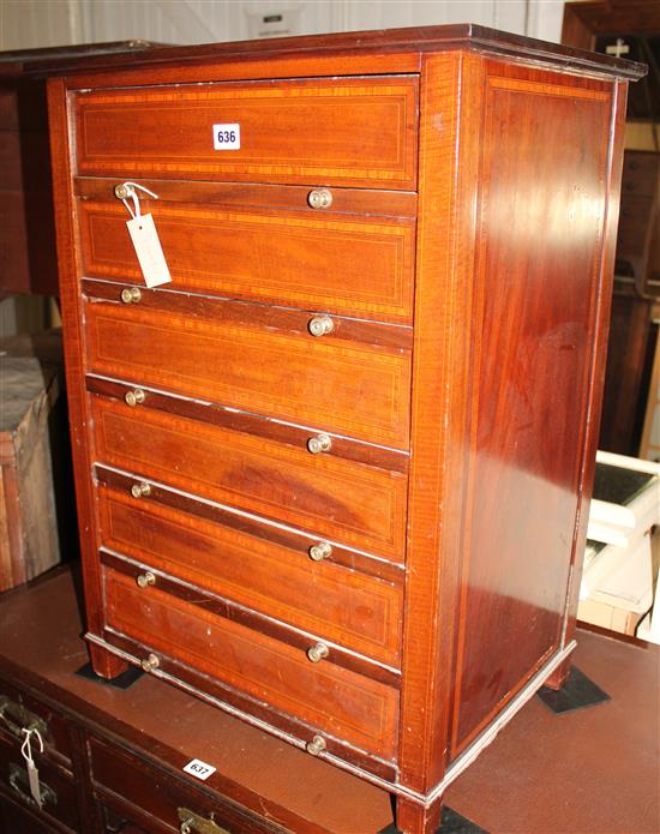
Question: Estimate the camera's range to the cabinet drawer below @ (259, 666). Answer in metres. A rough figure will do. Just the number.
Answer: 1.5

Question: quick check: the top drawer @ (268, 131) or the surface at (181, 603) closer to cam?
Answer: top drawer @ (268, 131)

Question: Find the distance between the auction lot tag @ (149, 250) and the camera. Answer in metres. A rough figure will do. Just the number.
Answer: 1.5

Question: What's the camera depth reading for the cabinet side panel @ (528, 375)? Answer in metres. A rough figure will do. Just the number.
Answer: 1.4

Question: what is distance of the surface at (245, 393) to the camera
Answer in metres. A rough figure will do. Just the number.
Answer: 1.4

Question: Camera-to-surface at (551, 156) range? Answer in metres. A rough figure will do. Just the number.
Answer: 1.4

